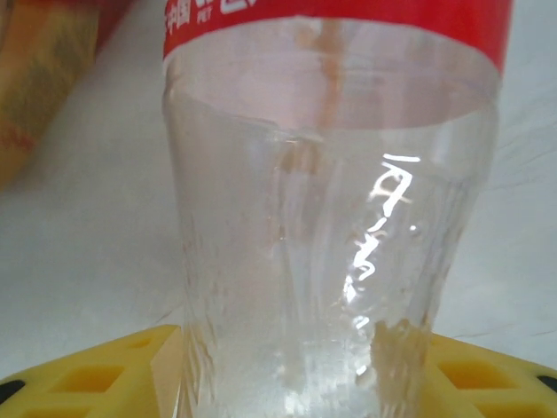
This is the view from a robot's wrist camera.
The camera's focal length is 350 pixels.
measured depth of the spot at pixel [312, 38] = 204 mm.
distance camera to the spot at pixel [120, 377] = 63 mm.
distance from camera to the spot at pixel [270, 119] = 185 mm.
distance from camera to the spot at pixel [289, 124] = 188 mm.
